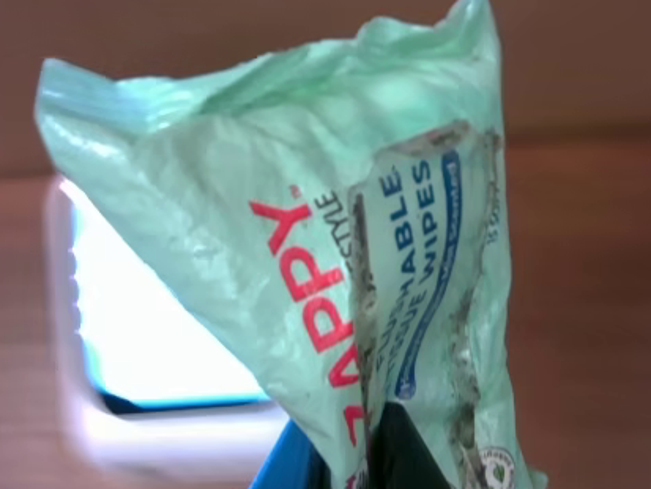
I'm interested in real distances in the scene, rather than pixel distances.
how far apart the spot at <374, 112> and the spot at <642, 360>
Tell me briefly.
About 19.5 centimeters, straight-line.
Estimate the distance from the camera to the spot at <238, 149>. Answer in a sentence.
The depth is 7.2 centimeters.
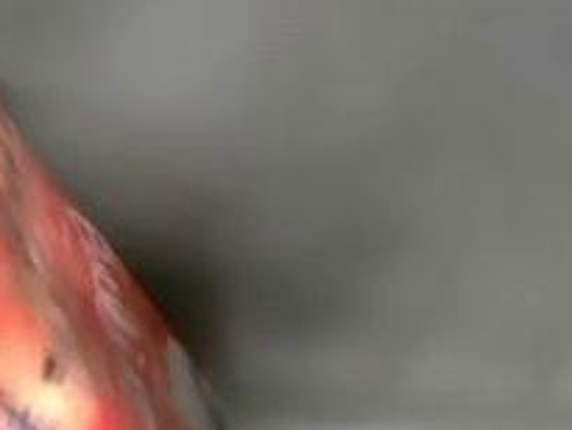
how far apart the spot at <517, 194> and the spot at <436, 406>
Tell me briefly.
About 4.9 centimeters, straight-line.
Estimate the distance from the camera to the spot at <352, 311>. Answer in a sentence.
The depth is 16.2 centimeters.
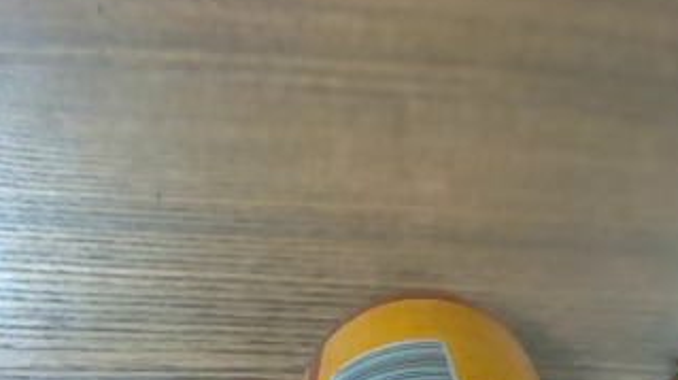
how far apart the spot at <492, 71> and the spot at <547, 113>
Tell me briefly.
About 2.4 centimeters, straight-line.
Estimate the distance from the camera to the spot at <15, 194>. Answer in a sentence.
The depth is 22.7 centimeters.
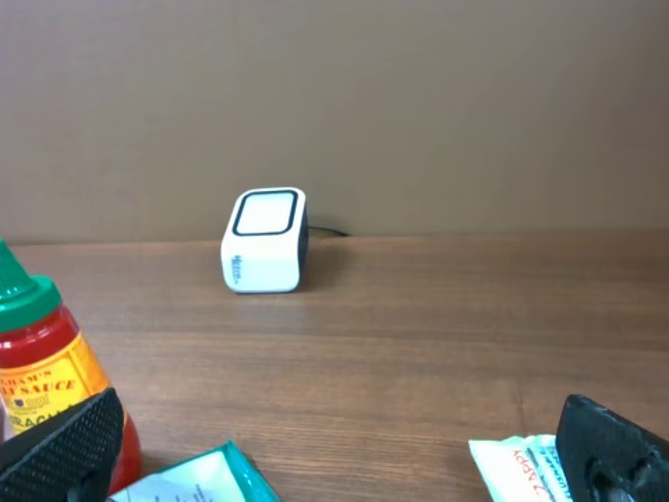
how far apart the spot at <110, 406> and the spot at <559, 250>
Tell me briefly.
About 55.7 centimeters, straight-line.
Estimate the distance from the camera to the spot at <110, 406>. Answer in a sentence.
The depth is 9.2 centimeters.
